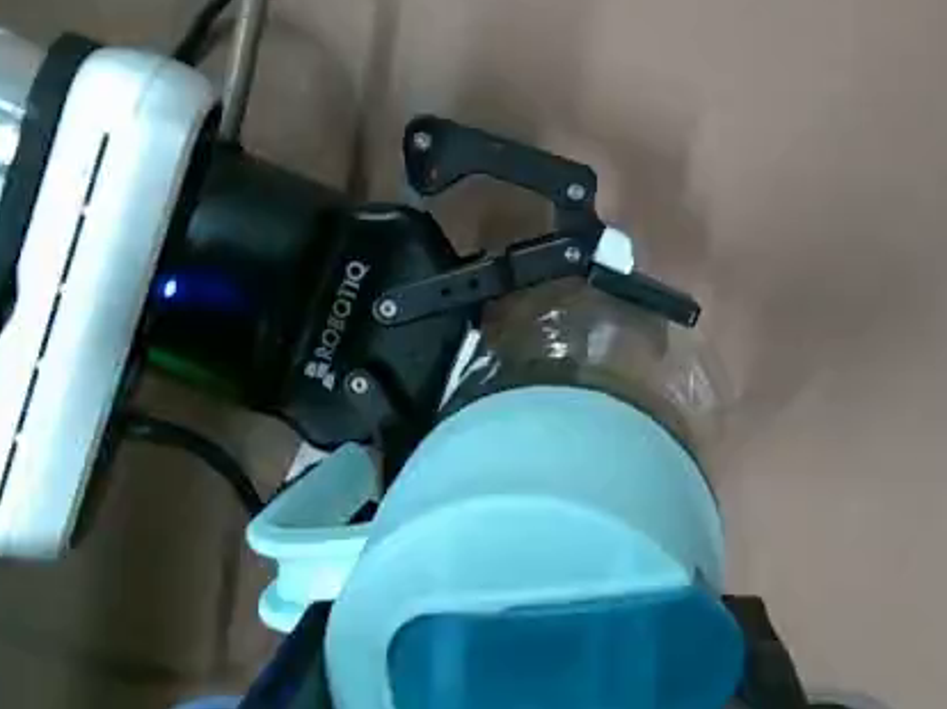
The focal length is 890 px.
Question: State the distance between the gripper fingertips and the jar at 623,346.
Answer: 0.107 m

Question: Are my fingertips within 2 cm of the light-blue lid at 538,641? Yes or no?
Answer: No

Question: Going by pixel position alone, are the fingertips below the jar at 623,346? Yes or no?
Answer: Yes

